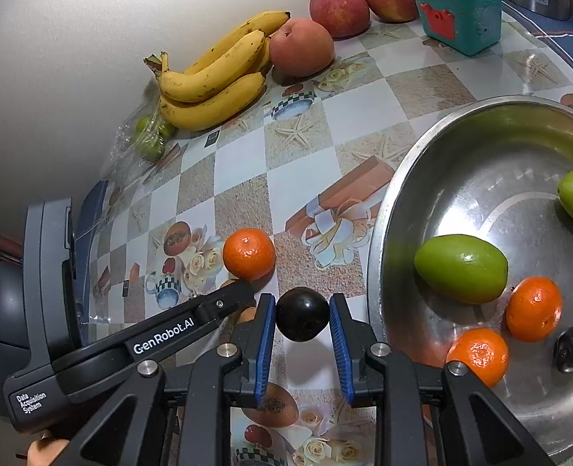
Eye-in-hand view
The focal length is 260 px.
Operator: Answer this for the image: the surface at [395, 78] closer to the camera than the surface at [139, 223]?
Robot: yep
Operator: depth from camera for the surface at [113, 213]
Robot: 42.8 centimetres
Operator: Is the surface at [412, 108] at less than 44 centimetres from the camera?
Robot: yep
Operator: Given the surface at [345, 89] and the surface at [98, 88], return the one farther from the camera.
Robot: the surface at [98, 88]
